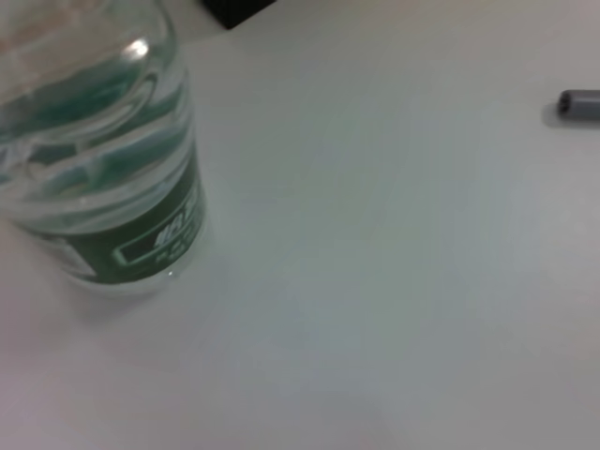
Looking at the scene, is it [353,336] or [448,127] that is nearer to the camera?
[353,336]

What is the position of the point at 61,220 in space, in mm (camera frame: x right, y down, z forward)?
(-58, -2, 143)

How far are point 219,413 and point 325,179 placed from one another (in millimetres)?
102

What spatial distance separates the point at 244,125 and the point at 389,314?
0.10 metres

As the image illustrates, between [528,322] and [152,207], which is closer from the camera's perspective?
[152,207]

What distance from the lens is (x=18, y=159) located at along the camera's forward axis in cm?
12.5

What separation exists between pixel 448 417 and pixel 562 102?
14.8cm

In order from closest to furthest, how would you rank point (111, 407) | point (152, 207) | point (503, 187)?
point (152, 207) → point (111, 407) → point (503, 187)

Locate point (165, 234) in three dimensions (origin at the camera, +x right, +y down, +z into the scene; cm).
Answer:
(-3.9, 0.2, 17.6)

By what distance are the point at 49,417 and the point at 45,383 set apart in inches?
0.47

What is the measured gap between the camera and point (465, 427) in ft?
0.69

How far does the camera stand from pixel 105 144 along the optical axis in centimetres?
12.7

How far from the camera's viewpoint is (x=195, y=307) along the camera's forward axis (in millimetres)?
219

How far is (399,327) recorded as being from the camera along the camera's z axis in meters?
0.22

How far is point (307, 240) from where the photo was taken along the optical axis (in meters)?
0.23

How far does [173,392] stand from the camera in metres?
0.21

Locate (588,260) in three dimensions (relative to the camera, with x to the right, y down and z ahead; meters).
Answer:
(0.122, 0.014, 0.238)

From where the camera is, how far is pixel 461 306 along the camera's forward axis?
0.745 feet

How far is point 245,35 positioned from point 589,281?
182mm

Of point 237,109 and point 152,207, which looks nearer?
point 152,207

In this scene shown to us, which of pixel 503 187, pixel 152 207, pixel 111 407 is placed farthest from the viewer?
pixel 503 187

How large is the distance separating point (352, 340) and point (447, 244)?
2.26 inches

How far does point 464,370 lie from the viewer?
0.22 meters
